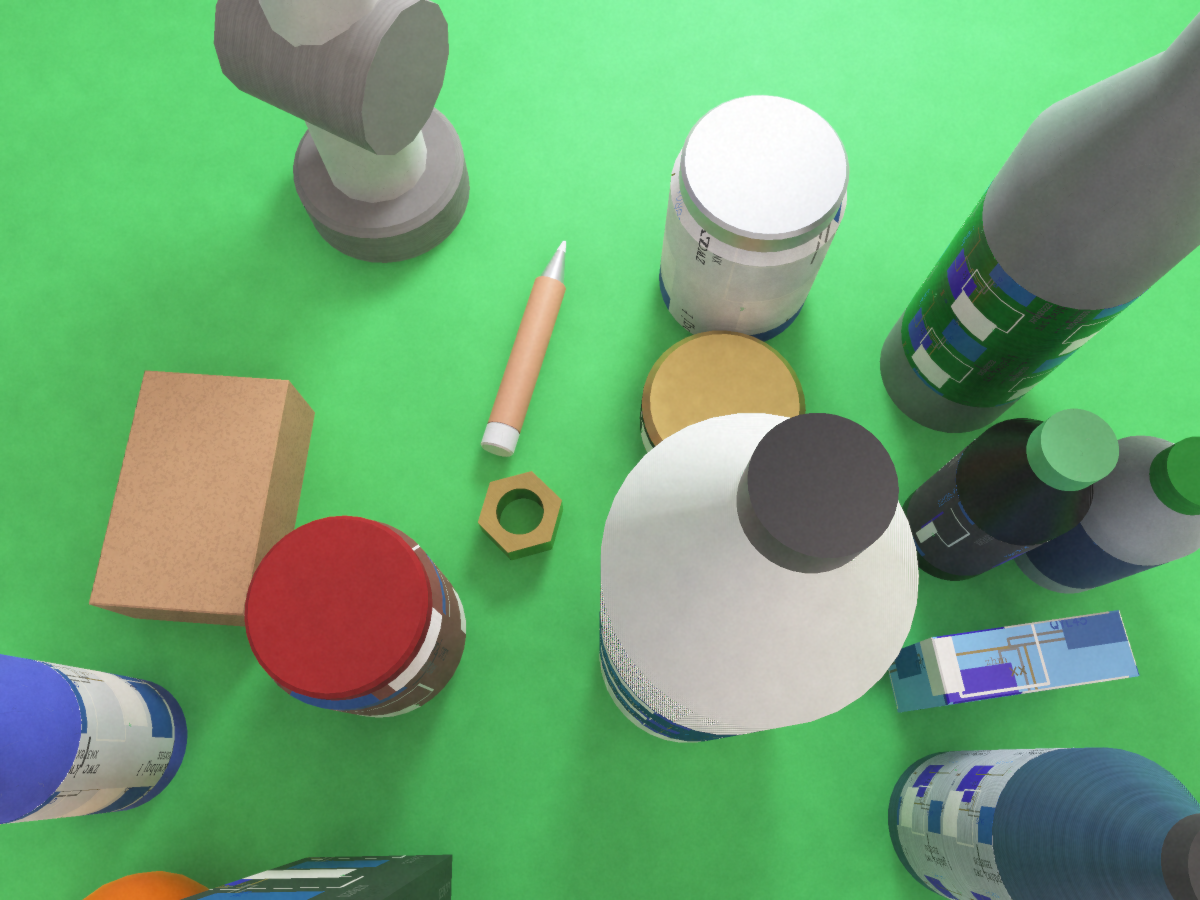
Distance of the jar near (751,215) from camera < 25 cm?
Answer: no
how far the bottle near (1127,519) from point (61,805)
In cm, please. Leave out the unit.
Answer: 45.7
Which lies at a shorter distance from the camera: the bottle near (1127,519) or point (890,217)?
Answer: bottle near (1127,519)
